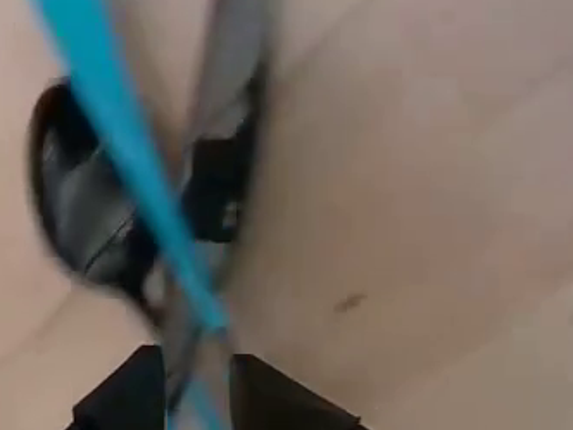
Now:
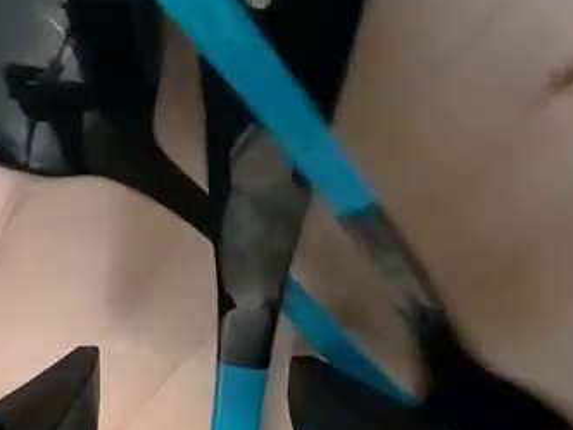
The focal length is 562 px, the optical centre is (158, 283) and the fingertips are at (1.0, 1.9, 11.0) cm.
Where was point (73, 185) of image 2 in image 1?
[104, 294]
